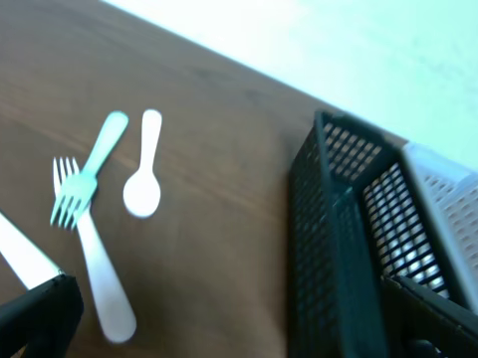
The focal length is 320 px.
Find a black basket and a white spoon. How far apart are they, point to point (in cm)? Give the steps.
Black basket: at (362, 237), depth ≈ 38.7 cm
White spoon: at (141, 189), depth ≈ 30.2 cm
Offset in the image plane ≈ 25.0 cm
Depth offset = 38.7 − 30.2 = 8.5 cm
Distance = √(offset in the image plane² + depth offset²) = √(25.0² + 8.5²) = 26.4 cm
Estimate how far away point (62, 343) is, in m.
0.086
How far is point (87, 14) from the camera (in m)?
0.492
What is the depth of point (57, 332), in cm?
8.4
